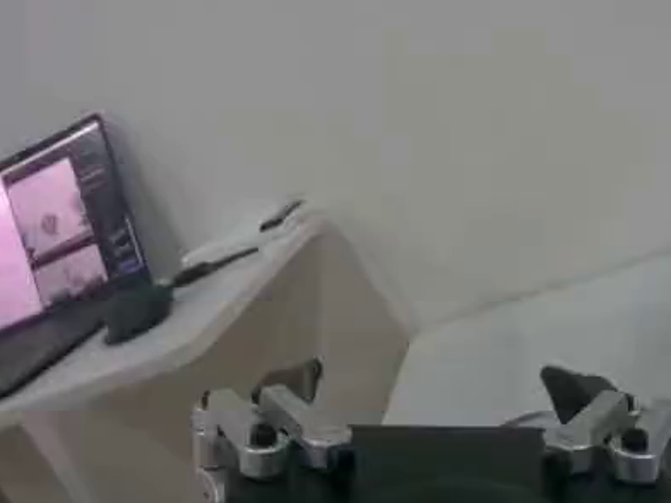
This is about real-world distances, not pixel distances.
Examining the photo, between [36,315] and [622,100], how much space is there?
851 mm

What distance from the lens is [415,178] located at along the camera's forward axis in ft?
2.368

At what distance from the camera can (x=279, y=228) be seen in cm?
71.3

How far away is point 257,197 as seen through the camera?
798mm

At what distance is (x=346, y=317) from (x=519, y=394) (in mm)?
327

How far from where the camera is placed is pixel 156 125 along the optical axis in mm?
802

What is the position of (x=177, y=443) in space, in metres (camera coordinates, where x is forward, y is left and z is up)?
(1.006, 0.264, -0.326)

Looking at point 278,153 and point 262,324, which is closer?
point 278,153

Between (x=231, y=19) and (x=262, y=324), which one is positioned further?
(x=262, y=324)

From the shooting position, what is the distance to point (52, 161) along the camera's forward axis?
0.831 metres

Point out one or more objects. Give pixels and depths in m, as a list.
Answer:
- open laptop (24, 242): 0.874 m

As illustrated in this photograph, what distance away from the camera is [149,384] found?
0.974 meters

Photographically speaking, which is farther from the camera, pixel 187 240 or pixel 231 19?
pixel 187 240

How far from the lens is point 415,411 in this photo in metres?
0.617

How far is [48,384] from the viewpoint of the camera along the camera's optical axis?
0.567 metres

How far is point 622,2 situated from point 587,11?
0.120 feet

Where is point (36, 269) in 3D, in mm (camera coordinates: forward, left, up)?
(870, 426, -25)

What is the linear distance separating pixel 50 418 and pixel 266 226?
2.101 ft
